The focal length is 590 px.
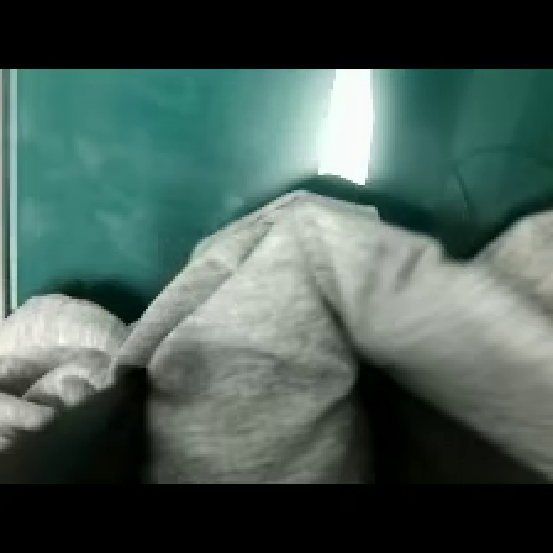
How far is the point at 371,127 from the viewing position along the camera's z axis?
0.168m

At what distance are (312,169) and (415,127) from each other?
3.1 cm

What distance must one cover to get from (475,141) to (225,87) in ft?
0.238

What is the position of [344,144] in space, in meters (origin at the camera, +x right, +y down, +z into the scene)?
(0.025, -0.041, 0.171)

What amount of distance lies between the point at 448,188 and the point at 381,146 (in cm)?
2.2

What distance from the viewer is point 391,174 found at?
170 mm

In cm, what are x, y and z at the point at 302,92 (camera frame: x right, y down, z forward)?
(1.3, -5.5, 17.0)

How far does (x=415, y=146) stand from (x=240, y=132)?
51mm

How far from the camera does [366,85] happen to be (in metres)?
0.165

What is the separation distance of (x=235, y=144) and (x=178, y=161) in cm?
1.9

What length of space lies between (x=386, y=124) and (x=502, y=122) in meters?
0.031

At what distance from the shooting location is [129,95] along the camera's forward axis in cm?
18.3

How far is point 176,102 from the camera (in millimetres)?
179

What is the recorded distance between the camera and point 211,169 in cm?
18.3

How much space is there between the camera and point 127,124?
0.186 metres

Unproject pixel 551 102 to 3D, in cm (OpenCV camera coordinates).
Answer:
(7.7, -4.8, 15.5)

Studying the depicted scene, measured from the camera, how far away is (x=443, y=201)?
168mm

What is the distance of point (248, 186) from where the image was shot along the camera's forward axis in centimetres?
18.1
